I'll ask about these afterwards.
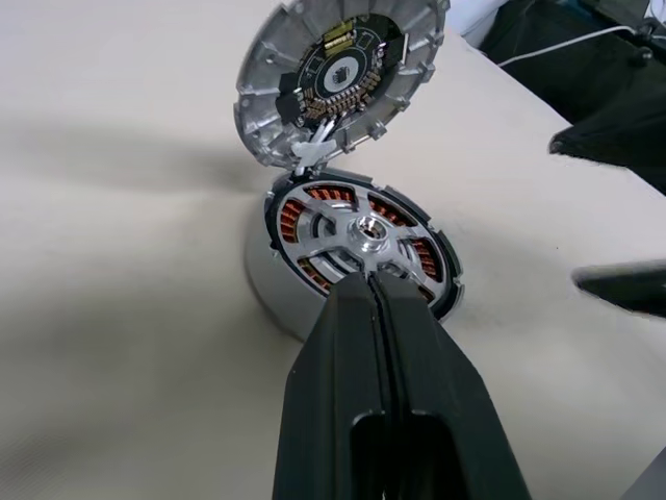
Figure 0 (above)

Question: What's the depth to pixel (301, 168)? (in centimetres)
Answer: 18.4 centimeters

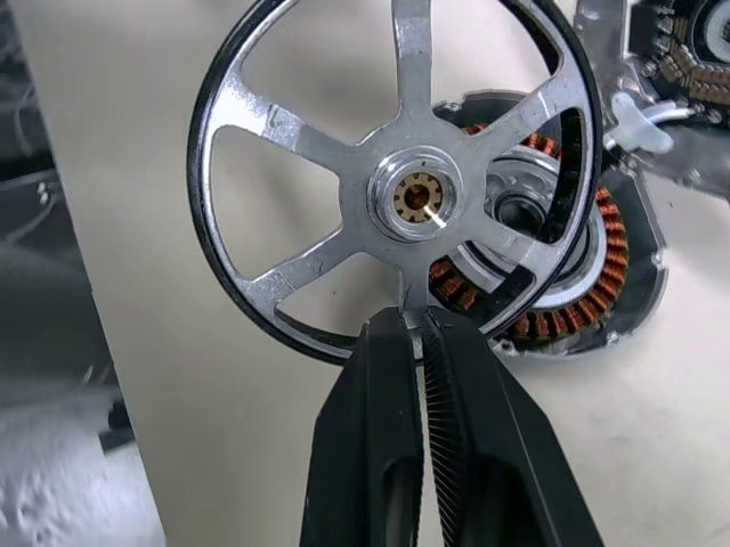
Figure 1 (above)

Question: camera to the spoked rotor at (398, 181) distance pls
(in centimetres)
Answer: 9.0 centimeters

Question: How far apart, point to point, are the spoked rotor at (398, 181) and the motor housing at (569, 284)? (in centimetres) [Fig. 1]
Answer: 8.1 centimeters

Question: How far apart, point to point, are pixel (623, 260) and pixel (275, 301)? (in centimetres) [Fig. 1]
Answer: 11.9 centimeters

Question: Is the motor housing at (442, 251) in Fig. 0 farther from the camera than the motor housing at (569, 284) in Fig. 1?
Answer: yes

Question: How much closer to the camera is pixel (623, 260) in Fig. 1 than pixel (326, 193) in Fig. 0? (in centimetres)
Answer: 4.2 centimeters

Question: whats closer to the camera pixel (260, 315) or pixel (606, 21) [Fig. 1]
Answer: pixel (260, 315)

